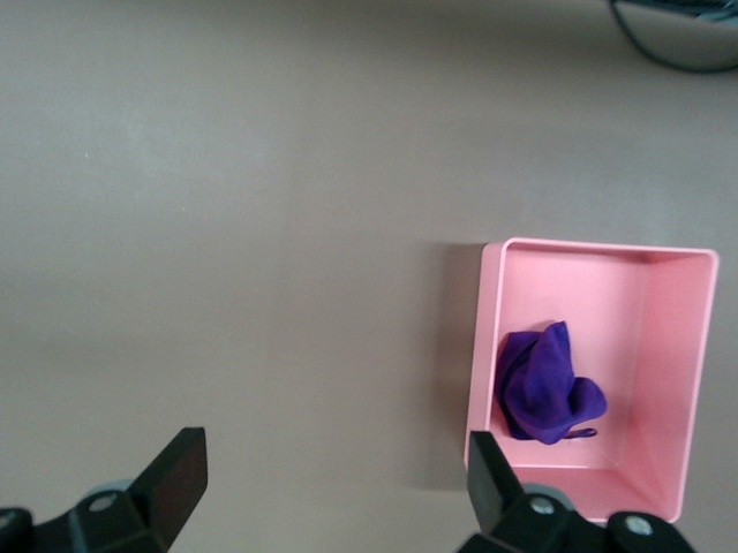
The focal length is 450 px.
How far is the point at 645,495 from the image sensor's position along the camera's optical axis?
0.553 metres

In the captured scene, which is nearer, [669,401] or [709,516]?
[669,401]

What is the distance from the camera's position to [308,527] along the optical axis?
602mm

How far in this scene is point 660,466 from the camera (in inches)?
21.53

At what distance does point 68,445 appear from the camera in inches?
22.56

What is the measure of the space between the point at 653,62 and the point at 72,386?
84.1 centimetres

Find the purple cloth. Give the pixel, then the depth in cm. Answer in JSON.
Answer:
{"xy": [544, 386], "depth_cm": 51.1}

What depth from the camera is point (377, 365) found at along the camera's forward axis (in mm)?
580

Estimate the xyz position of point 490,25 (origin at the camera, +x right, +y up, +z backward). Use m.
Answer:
(0.145, 0.308, -0.539)

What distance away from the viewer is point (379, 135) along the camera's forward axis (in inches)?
21.54

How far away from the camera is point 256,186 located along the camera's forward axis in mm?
547

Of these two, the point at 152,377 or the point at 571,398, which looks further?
the point at 152,377

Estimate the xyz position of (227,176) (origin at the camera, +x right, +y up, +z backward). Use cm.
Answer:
(-17.6, 12.4, -54.4)

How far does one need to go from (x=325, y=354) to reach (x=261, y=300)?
10.7 centimetres

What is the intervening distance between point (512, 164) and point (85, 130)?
1.712 ft

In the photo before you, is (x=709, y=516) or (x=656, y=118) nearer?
(x=656, y=118)

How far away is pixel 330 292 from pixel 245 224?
0.443 ft

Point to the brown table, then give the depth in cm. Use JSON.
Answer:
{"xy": [232, 230], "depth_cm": 55.1}

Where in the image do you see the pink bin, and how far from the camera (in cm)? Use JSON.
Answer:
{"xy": [490, 347], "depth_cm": 49.6}

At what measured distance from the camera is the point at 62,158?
533 millimetres
